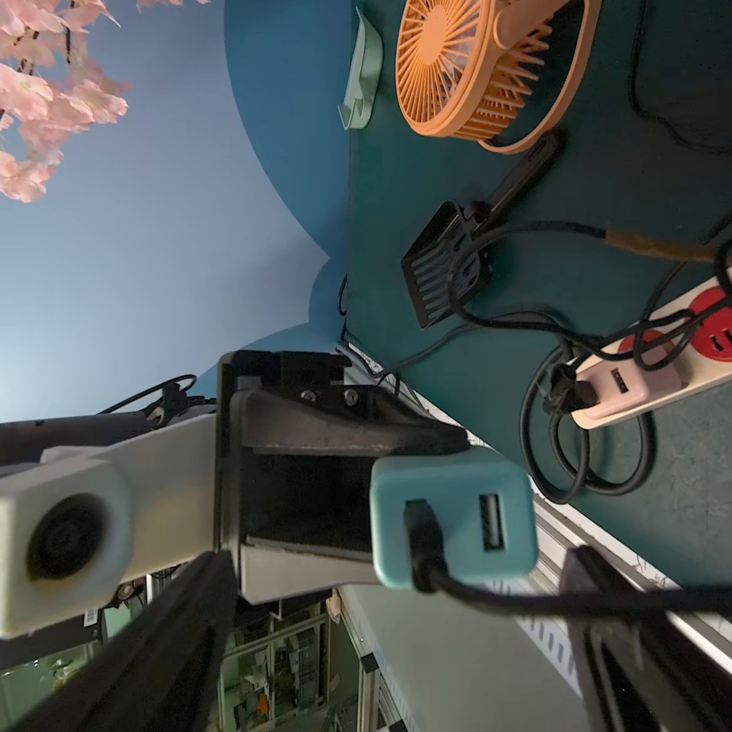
Pointing the fingers straight at the blue plug calls for a shift of 1.5 cm right and 1.8 cm up.
For alignment with the black slotted scoop, the direction of travel is right.
Depth-wise, along the approach, the black slotted scoop lies in front of the fingers by 38.5 cm.
